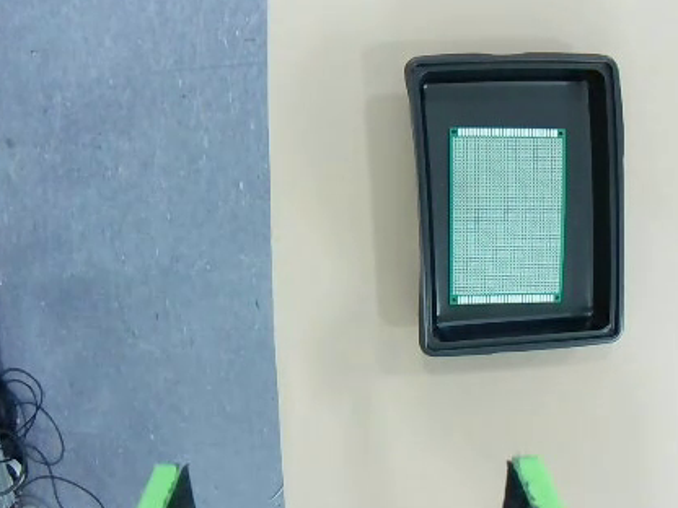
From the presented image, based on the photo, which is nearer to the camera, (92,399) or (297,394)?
(297,394)

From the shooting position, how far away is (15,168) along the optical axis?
4.313ft

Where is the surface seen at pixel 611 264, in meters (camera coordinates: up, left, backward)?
(-0.005, -0.180, -0.360)

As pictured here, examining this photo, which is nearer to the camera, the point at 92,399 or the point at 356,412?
the point at 356,412

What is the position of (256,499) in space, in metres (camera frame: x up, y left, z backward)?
(-0.627, 0.214, -1.407)

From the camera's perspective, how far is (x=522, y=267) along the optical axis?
389 mm

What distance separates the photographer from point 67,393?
1401 mm

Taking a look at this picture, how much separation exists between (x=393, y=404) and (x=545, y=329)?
0.121m

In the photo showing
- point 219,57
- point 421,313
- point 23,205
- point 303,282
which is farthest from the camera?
point 23,205

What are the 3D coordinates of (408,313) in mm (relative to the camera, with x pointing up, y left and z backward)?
(-41, -48, -402)

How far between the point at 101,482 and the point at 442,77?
1.491 meters

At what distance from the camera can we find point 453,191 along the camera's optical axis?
0.384m

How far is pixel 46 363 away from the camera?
4.566ft

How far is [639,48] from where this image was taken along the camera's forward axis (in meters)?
0.361

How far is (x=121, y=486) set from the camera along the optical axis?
143.5 centimetres

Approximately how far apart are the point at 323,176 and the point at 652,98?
0.791 ft

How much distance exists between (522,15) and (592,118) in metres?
0.084

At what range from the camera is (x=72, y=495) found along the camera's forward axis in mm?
1456

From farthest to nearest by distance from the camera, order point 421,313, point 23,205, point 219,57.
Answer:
1. point 23,205
2. point 219,57
3. point 421,313

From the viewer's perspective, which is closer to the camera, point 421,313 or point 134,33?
point 421,313

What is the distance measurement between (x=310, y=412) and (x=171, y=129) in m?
1.006

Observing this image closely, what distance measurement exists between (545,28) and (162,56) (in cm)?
107.6

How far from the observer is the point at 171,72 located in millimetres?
1251
